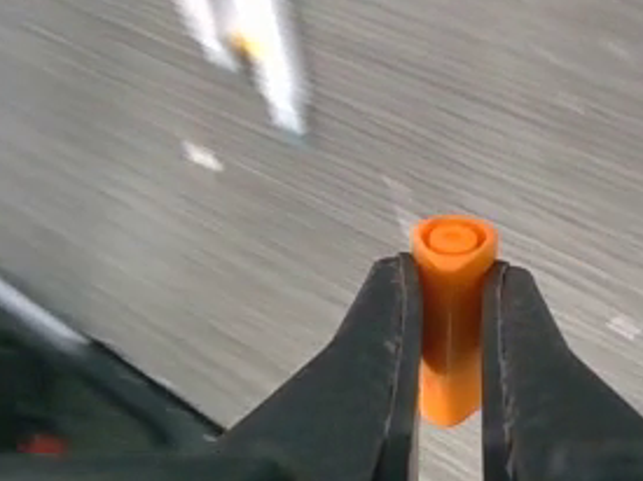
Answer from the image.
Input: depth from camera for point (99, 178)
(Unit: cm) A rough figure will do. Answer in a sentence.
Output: It's about 46 centimetres away.
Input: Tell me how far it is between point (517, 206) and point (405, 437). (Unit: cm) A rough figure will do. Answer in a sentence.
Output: My estimate is 25 centimetres.
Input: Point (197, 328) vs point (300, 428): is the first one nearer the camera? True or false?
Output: False.
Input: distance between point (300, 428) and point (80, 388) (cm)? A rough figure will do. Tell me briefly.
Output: About 39 centimetres, straight-line.
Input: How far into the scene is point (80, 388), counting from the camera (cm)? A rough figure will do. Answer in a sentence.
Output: I'd say 47 centimetres.
